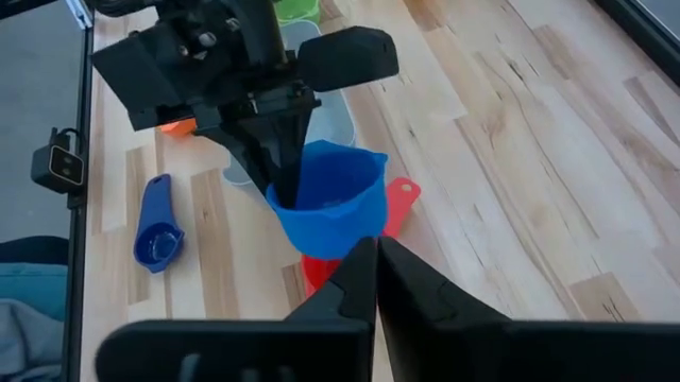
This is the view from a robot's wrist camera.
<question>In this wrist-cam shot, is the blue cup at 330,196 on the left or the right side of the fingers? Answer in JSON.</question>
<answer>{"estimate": "left"}</answer>
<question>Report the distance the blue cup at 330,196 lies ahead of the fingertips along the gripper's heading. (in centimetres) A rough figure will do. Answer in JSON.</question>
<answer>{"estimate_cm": 15}</answer>
